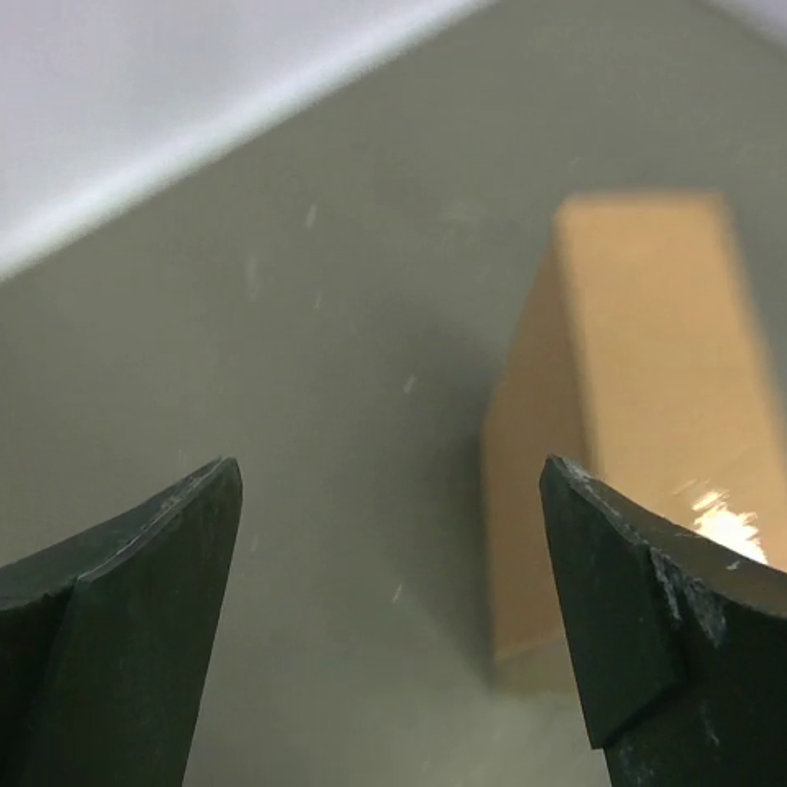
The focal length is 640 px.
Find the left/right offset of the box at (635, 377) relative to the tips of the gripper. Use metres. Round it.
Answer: right: 0.08 m
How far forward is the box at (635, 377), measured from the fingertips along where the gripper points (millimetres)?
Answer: roughly 63 mm
